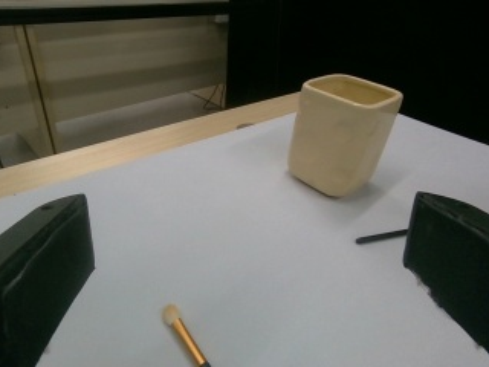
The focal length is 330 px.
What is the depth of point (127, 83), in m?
1.53
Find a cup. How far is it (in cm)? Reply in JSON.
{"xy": [349, 107], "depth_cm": 30.5}
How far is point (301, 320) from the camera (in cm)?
23.9
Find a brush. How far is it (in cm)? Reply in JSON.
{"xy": [171, 311], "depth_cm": 23.4}
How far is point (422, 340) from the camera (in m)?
0.23
